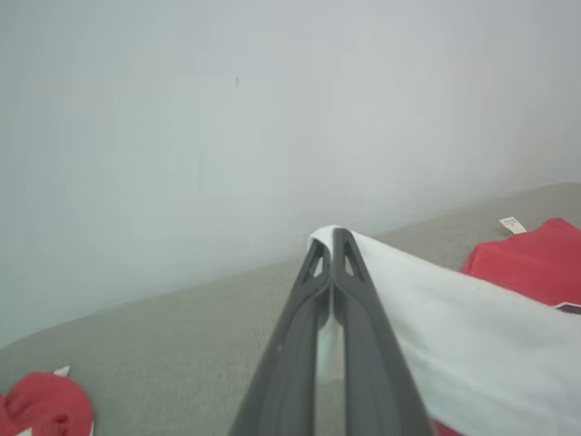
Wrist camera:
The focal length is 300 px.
Please give distance of the surface at (193, 212) from the surface at (209, 286). 15.7 centimetres
Could you estimate how far the surface at (209, 286) is from the camera? 40.7 centimetres
Which is nearer to us in this shot, the surface at (60, 17) or the surface at (471, 211)? the surface at (60, 17)
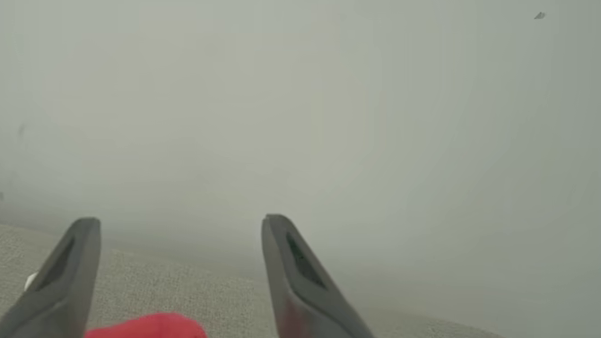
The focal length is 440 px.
Please give distance of the surface at (54, 101) from the surface at (575, 258). 50.0 centimetres
Could you estimate how far the surface at (516, 123) is from the camera? 39.4 centimetres
Which is nearer to us in this shot, the surface at (125, 270) or the surface at (437, 226)? the surface at (125, 270)
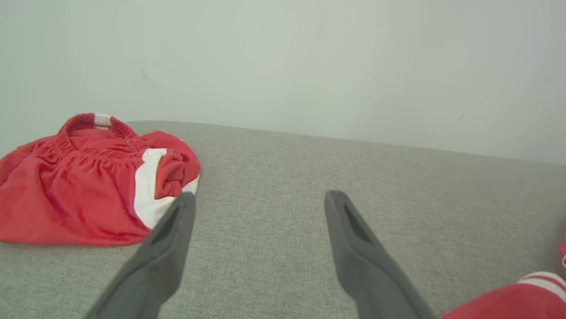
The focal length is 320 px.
Please give distance of the surface at (23, 209) from the surface at (55, 103). 49.6 centimetres
Could you estimate how far the surface at (222, 81) is from the camera? 58.3 centimetres
Which is nearer to us in this shot, the surface at (298, 108) or the surface at (476, 295)? the surface at (476, 295)
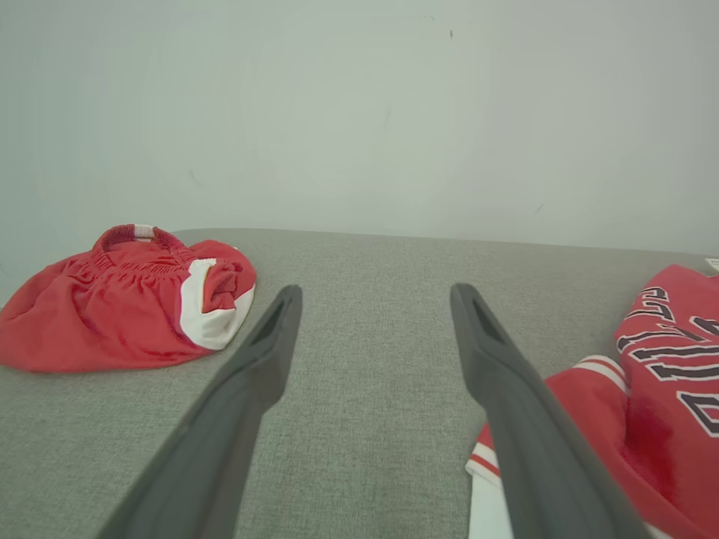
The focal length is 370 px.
Please give distance of the surface at (43, 329) from the surface at (315, 206). 41.9 centimetres
Could you estimate how far the surface at (335, 191) is from the camera? 60.7 centimetres
Which is nearer to us in this shot, the surface at (604, 415) or the surface at (43, 329)? the surface at (604, 415)
